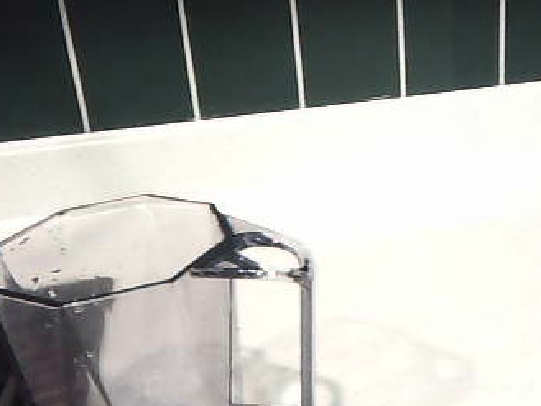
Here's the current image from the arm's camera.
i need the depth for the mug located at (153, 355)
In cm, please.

Approx. 24.0 cm

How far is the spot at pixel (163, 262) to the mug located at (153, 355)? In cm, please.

Approx. 5.6 cm

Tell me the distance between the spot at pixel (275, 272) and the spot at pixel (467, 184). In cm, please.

Approx. 32.4 cm

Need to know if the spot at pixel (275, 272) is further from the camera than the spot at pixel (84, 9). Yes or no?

No

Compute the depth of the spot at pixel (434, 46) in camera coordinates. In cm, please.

Approx. 54.3 cm

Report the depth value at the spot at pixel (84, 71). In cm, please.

Approx. 52.7 cm

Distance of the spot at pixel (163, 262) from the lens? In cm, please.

Approx. 28.9 cm

